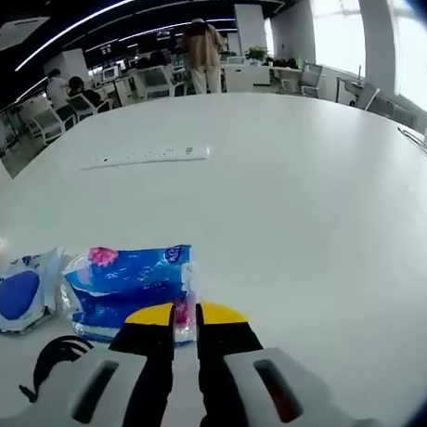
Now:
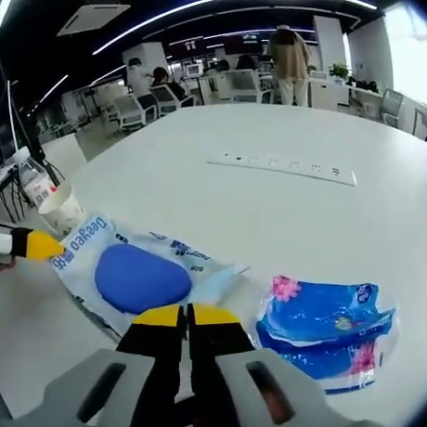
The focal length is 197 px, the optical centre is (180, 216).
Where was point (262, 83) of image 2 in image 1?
[175, 76]
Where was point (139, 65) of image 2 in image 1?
[58, 76]
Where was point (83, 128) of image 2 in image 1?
[11, 149]
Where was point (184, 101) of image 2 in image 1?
[100, 107]
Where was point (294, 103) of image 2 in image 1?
[208, 91]
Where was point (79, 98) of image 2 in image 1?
[5, 118]
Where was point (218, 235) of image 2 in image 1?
[73, 227]
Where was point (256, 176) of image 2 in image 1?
[113, 173]
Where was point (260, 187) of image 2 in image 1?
[112, 182]
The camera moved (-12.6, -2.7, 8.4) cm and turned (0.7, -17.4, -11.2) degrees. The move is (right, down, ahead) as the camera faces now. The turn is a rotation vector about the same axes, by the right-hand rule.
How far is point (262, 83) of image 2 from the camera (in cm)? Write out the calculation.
In image 1: (175, 76)
Lens distortion: too large to triangulate
Depth by eye ≈ 194.9 cm
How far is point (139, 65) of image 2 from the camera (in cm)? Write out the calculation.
In image 1: (58, 76)
Lens distortion: too large to triangulate
Depth by eye ≈ 266.1 cm
